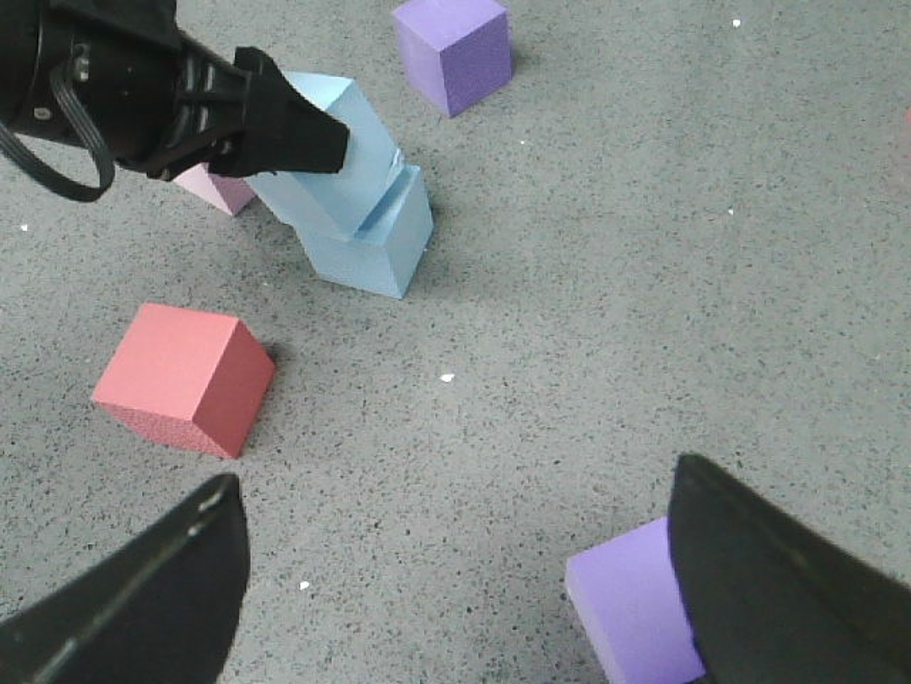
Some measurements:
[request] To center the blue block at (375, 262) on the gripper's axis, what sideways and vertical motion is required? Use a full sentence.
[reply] Aligning the claw with the blue block at (375, 262) in gripper coordinates takes 5.1 centimetres left and 4.1 centimetres down.
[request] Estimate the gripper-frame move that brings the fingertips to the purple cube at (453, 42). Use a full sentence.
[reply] The fingertips will meet the purple cube at (453, 42) after a gripper-frame move of 0.5 centimetres left, 8.3 centimetres up and 41.5 centimetres forward.
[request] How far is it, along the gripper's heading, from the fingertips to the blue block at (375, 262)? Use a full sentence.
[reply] The gripper's remaining advance to be level with the blue block at (375, 262) is 30.7 centimetres.
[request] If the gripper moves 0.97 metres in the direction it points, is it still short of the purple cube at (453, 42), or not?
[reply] no
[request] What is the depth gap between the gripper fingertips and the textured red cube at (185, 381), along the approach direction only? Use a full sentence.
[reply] The approach-axis offset between the TCP and the textured red cube at (185, 381) is 23.4 centimetres.
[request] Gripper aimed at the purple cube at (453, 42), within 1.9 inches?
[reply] no
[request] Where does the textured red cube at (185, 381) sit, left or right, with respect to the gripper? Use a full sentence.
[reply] With respect to the fingers, the textured red cube at (185, 381) is located on the left.
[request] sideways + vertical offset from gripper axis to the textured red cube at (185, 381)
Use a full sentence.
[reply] In the tool frame, pointing the fingers straight at the textured red cube at (185, 381) calls for a shift of 14.3 centimetres left and 8.5 centimetres down.
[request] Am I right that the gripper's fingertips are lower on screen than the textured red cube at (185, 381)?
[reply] Yes.
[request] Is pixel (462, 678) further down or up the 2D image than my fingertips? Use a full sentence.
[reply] Pixel (462, 678) is further down in the 2D image.
